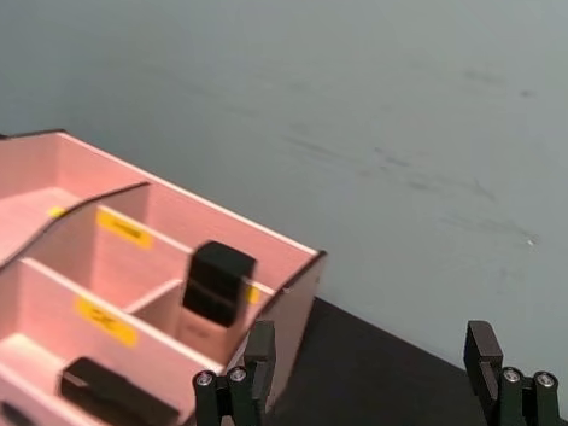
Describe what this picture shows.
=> A robot gripper's black fingers are seen near a pink divided organizer with yellow labels and black objects in it, on a dark surface against a grey-blue wall.
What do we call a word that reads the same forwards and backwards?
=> A word that reads the same in both directions is called a palindrome.
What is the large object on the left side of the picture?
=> A pink compartmented box
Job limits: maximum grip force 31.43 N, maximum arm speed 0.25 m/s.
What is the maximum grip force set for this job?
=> The maximum grip force is 31.43 N.
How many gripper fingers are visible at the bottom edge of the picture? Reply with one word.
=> Two
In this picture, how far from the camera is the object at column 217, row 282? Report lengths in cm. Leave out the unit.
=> 29.3
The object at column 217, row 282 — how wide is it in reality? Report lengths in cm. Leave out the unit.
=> 4.2
